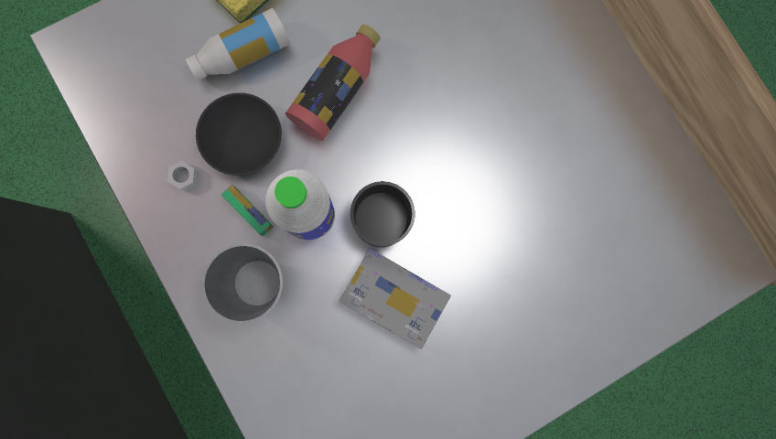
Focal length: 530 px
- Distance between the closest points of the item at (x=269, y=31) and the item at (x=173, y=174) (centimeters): 10.7
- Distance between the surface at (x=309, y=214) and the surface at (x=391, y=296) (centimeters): 17.2
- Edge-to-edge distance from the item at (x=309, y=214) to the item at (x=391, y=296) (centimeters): 5.7
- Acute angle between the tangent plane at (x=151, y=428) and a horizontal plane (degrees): 90
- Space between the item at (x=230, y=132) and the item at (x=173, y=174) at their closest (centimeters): 2.1
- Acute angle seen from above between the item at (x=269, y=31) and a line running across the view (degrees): 29
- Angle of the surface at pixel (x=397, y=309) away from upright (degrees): 90
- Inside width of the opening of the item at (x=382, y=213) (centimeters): 7.1
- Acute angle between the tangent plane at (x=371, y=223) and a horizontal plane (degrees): 0
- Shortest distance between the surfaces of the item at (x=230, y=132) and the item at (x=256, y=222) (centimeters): 1.2
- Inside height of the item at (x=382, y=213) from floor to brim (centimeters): 5.2
